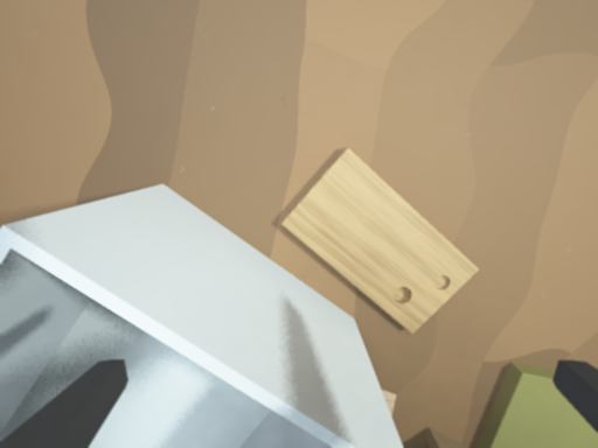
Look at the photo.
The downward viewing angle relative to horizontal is 77°.
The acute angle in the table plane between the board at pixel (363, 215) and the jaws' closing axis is 41°.
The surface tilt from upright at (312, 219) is 90°.
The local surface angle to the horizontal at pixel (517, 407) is 0°.
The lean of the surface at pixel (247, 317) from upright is 0°.
